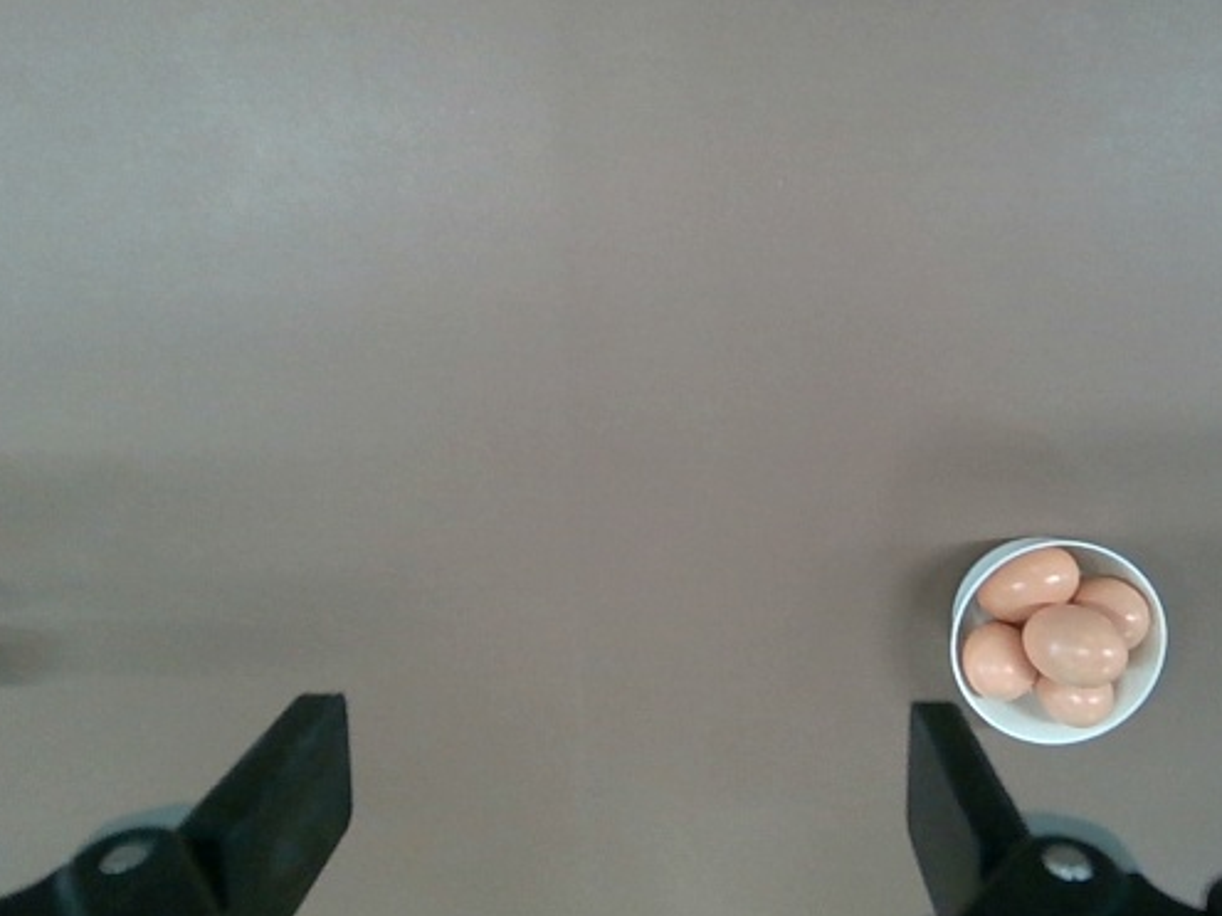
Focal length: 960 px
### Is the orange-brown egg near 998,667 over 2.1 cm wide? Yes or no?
Yes

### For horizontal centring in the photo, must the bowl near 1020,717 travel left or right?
Left

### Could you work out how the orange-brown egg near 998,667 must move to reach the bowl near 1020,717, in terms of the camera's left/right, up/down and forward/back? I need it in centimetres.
Right by 1.7 cm; down by 3.2 cm; forward by 1.3 cm

